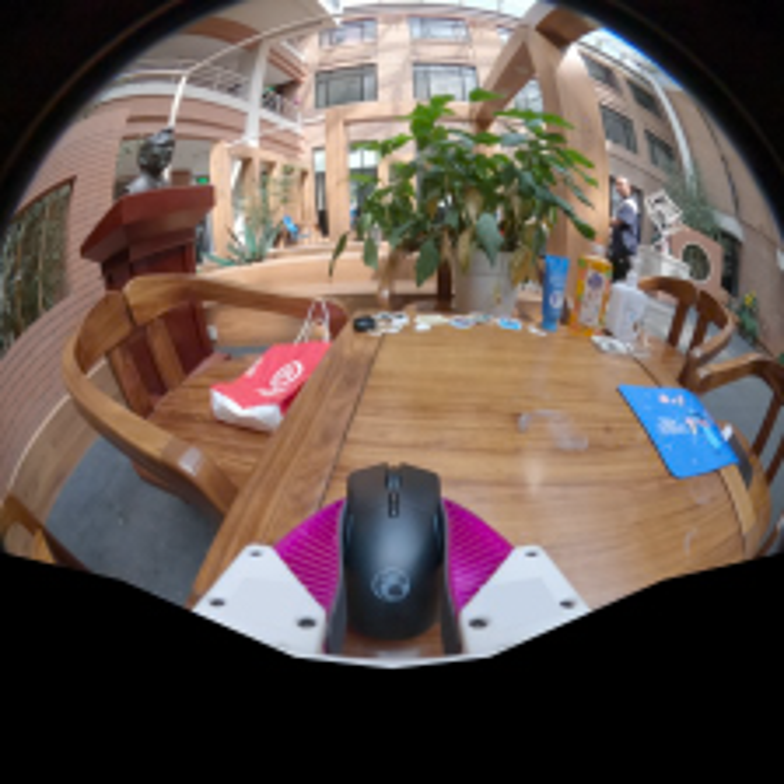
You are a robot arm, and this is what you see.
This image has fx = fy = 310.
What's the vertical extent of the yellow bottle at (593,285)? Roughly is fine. 0.17m.
